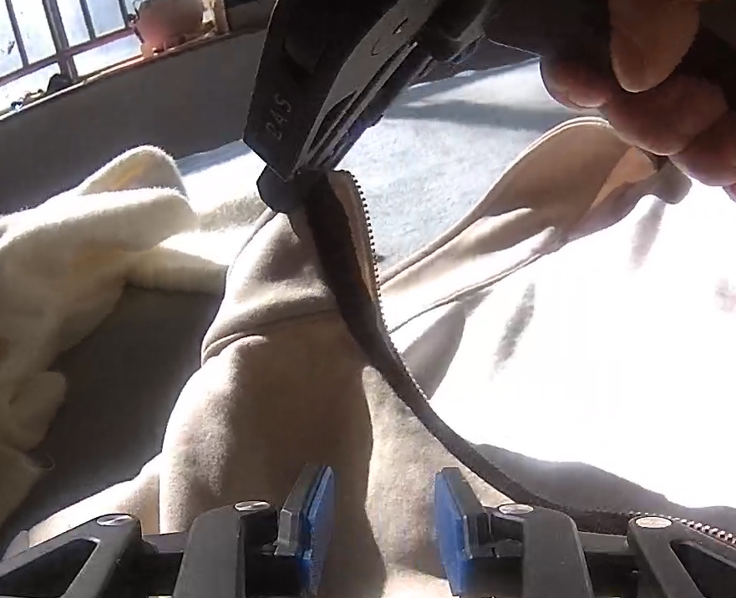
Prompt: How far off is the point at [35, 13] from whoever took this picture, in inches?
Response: 69.7 in

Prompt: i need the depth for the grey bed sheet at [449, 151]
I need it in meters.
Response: 0.560 m

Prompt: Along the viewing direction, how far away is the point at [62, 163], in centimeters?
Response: 134.3 cm

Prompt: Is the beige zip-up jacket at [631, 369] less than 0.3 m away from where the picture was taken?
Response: yes

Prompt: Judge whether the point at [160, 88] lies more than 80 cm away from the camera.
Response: yes

